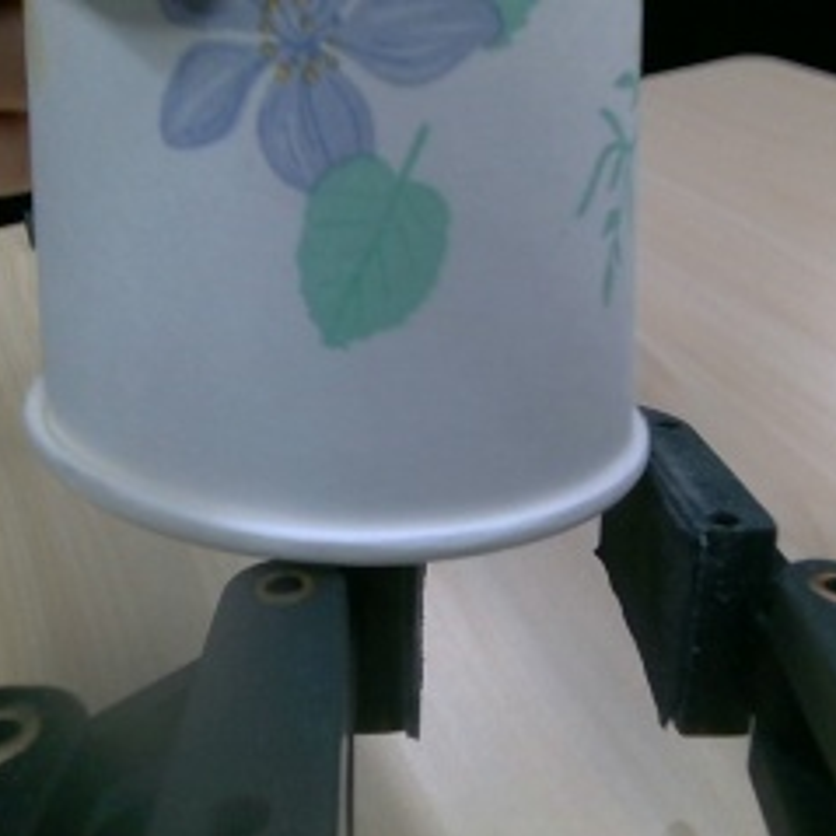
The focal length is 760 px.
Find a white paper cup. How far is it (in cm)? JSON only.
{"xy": [334, 393], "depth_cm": 6.7}
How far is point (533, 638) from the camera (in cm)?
20.0
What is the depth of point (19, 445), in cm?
26.7
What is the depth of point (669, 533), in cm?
8.2
